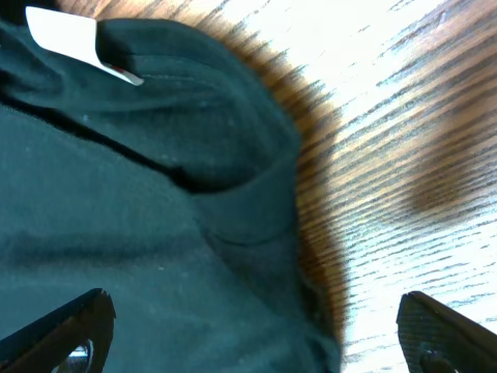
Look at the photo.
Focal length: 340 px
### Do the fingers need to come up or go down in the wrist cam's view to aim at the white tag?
up

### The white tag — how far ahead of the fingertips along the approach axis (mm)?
65 mm

